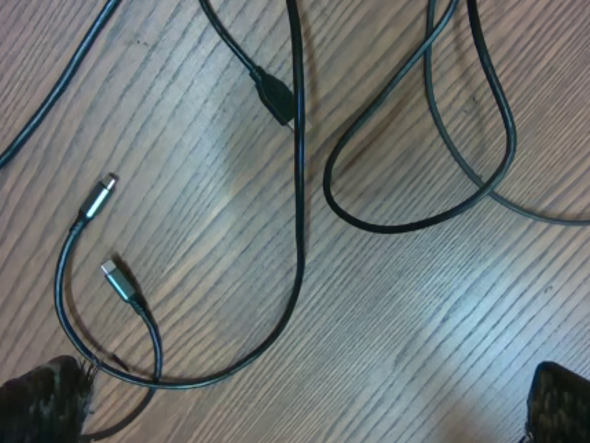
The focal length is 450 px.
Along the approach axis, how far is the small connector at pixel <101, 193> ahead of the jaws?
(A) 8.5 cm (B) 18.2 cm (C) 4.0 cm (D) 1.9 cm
B
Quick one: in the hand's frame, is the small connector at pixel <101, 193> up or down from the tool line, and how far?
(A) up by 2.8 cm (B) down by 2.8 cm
B
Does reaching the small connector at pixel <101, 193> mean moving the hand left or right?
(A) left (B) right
A
